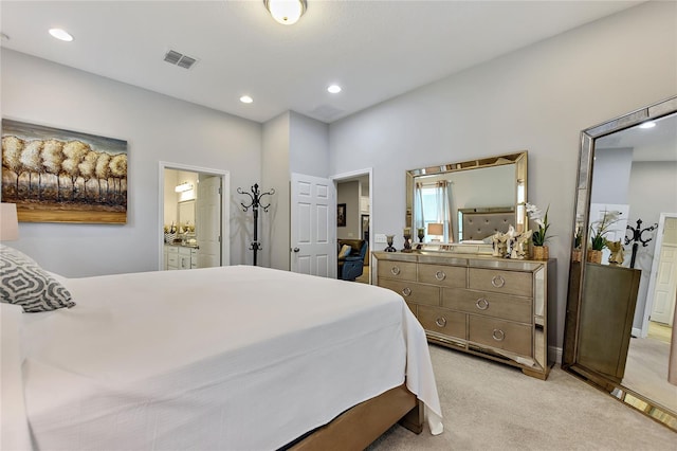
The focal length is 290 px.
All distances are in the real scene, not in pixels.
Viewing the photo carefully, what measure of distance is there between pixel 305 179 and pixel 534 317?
126 inches

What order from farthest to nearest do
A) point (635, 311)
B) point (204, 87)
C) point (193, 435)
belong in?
1. point (204, 87)
2. point (635, 311)
3. point (193, 435)

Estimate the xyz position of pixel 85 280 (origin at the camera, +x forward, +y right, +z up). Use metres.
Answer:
(2.12, -1.83, -0.39)

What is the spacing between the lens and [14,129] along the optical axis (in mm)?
2875

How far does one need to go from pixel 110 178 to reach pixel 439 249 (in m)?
3.89

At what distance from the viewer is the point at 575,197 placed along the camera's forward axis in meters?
2.49

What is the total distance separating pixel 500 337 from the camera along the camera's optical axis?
8.11ft

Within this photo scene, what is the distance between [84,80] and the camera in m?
3.25

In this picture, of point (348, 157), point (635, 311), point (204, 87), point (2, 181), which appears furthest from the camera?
point (348, 157)

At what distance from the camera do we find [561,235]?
263cm

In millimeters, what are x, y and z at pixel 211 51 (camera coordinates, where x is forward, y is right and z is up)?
(2922, -1267, 1729)

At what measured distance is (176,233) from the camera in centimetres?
647

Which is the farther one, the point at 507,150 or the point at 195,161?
the point at 195,161

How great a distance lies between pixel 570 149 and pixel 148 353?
328 centimetres

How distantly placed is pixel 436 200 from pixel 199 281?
2.65 m

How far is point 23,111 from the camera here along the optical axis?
2922mm

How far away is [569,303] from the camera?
2.51 m

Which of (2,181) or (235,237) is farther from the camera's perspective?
(235,237)

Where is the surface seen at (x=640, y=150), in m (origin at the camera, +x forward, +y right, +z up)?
(2.11, 2.16, 0.53)

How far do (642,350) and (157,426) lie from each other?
278 cm

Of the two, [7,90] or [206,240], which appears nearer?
[7,90]

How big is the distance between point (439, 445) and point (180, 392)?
4.58 ft

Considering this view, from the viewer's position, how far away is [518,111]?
2.89 m
